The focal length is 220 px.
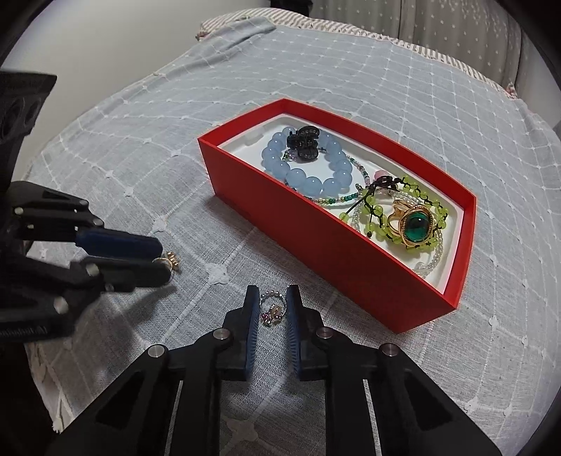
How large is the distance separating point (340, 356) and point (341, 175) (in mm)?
104

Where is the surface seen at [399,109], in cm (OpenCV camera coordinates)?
(23.2, -23.6, 29.7)

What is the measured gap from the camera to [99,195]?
0.187 meters

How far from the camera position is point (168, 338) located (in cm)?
11.0

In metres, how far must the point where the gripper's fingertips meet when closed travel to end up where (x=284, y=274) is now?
0.015

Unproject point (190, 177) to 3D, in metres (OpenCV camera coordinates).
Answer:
(-0.080, -0.056, 0.188)

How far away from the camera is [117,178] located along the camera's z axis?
7.84 inches

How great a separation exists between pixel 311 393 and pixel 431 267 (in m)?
0.094

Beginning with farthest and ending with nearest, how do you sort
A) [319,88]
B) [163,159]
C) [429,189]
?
1. [319,88]
2. [163,159]
3. [429,189]

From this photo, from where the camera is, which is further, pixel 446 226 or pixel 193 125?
pixel 193 125

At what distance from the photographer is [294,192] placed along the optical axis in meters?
0.098

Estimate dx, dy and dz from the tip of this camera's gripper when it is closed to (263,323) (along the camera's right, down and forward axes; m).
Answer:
(-0.007, 0.014, -0.012)

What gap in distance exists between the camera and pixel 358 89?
0.338 metres

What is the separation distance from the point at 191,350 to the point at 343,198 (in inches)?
4.25

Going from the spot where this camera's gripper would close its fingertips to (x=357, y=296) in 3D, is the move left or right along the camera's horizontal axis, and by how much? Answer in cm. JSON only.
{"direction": "right", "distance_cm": 4.7}

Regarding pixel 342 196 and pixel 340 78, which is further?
pixel 340 78

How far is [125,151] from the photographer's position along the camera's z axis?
0.235 metres

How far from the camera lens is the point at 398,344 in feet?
0.338

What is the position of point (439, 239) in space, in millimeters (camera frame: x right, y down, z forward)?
(100, 1, 102)

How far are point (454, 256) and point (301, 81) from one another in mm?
432

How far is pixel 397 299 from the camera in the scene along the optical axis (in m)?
0.088

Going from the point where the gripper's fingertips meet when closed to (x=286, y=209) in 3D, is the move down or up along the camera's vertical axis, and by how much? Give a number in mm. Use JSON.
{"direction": "up", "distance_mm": 51}

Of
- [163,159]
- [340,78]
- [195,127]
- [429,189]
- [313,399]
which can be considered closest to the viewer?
[313,399]

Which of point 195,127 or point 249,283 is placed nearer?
point 249,283

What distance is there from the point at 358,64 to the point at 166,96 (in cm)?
55.0

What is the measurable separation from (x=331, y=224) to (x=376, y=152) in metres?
0.089

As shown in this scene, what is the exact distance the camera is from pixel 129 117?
1.061ft
